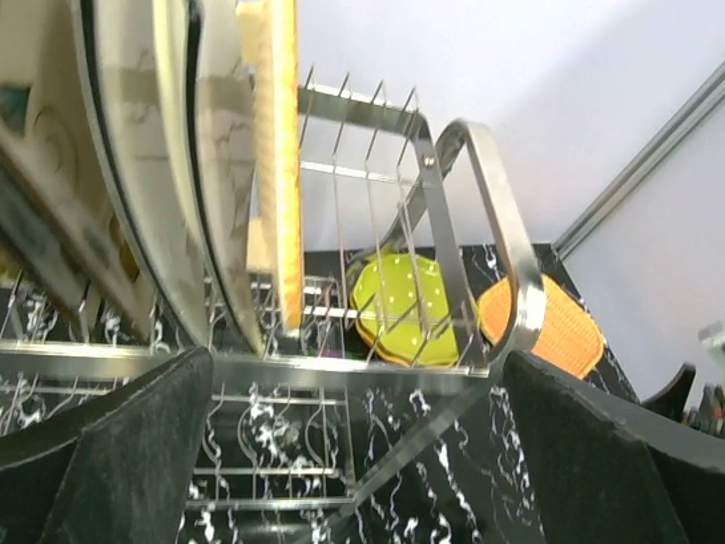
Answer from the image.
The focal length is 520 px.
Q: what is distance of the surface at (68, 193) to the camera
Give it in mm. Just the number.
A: 218
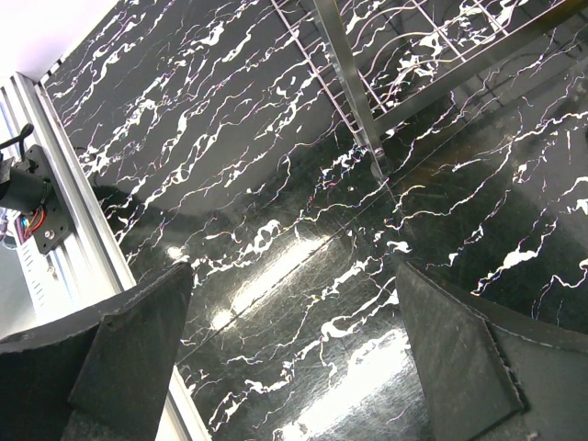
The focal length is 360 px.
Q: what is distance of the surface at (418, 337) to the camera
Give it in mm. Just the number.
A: 124
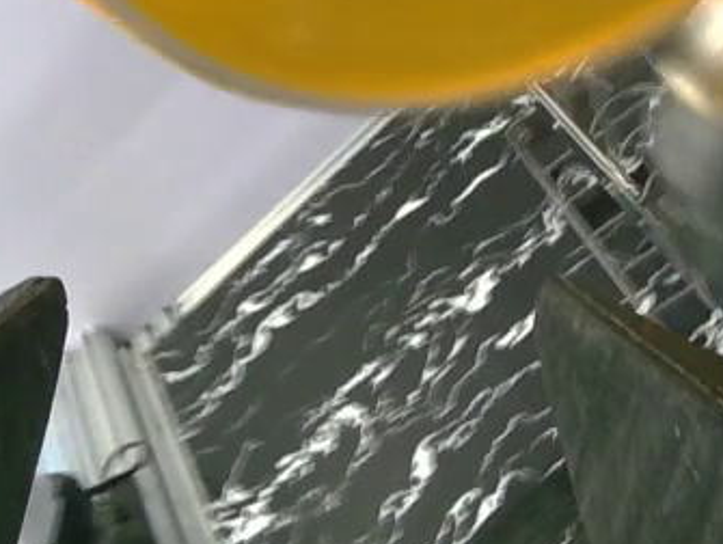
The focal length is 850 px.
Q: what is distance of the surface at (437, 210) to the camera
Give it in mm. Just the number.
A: 757
